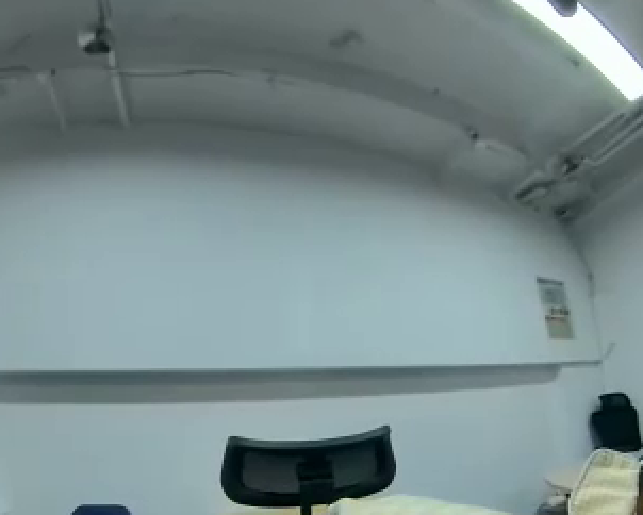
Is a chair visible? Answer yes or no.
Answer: yes
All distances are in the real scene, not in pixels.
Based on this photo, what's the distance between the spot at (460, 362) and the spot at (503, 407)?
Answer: 1.9 feet
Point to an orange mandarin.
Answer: I can't answer that: there isn't an orange mandarin in the photo.
